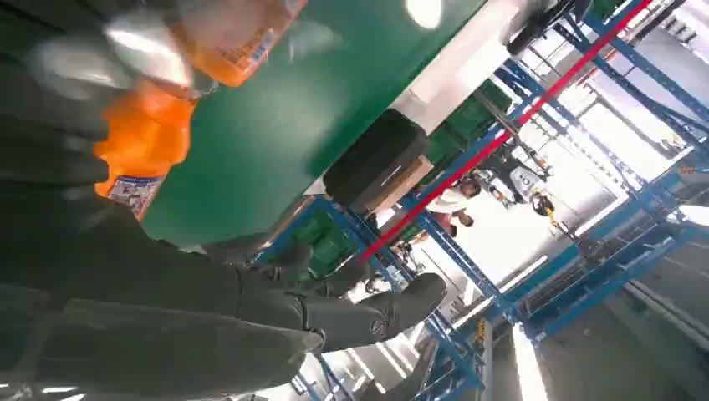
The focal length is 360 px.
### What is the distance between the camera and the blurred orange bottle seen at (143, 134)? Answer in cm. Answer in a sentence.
From the viewpoint of this photo, the blurred orange bottle seen at (143, 134) is 31.1 cm away.

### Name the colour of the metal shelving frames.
Blue

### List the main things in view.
Bottles, work surface, dark gripper, metal racks, black case, people, lights

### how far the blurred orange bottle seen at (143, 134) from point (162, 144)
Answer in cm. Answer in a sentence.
From the blurred orange bottle seen at (143, 134) to point (162, 144) it is 1.9 cm.

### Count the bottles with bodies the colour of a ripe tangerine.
There are two of them.

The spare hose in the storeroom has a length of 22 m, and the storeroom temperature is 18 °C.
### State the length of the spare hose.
The spare hose is 22 m long.

